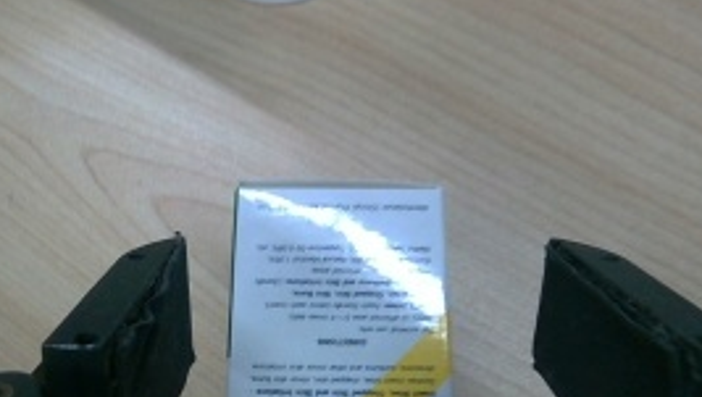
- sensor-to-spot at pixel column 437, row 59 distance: 18.9cm
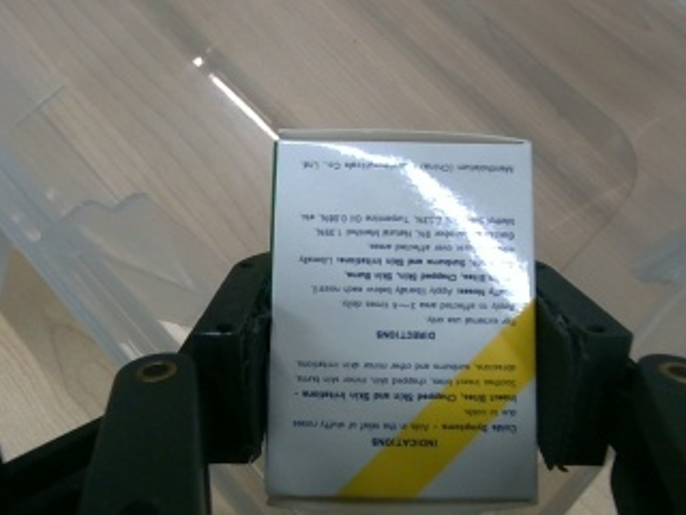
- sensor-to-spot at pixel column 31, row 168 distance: 20.3cm
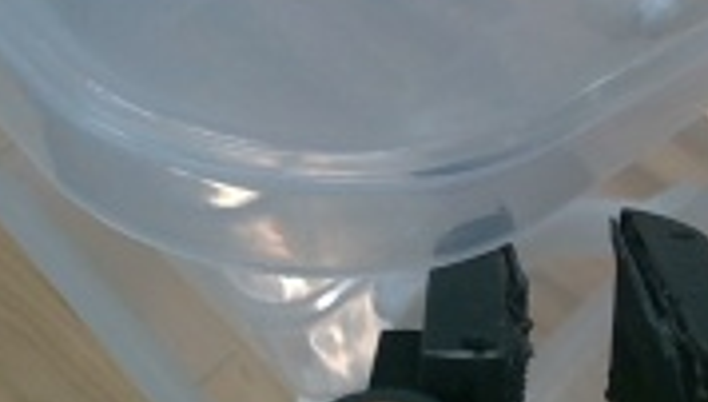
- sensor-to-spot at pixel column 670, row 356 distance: 7.7cm
